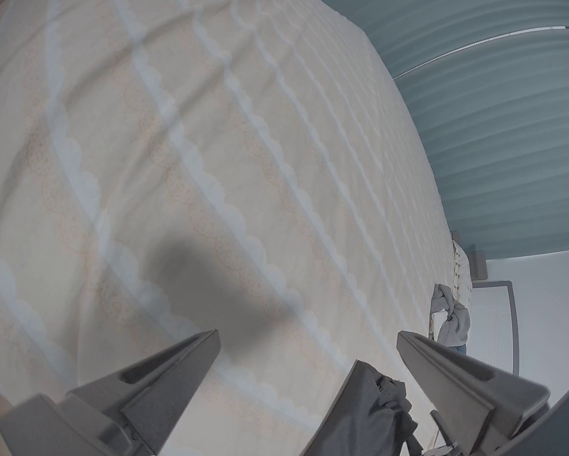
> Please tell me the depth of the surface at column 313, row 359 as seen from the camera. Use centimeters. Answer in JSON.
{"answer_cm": 16.6}
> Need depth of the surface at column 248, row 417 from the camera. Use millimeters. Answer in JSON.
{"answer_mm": 111}
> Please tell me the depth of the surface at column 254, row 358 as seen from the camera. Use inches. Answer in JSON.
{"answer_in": 5.1}
